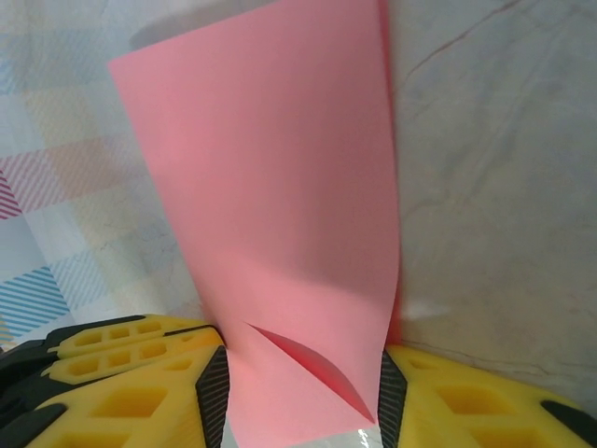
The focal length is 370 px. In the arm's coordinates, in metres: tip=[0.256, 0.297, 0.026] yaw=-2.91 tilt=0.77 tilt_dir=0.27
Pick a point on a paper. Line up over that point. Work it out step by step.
Paper: pixel (280, 187)
Spot straight below the gripper: (339, 330)
Error right in the picture ≈ -0.021 m
Error up in the picture ≈ 0.039 m
Picture right, in the arm's axes = (cos(yaw), sin(yaw)) = (cos(-2.91), sin(-2.91)) = (-0.973, -0.230)
Picture up, in the arm's axes = (-sin(yaw), cos(yaw)) = (0.230, -0.973)
Move = error right * picture right + error up * picture up = -0.021 * (-0.973, -0.230) + 0.039 * (0.230, -0.973) = (0.029, -0.033) m
Target = tip + move = (0.256, 0.297) + (0.029, -0.033) = (0.285, 0.264) m
Length of the move = sqrt(0.029^2 + (-0.033)^2) = 0.044 m
Already lined up (within 0.02 m)? 0.044 >= 0.02, so no
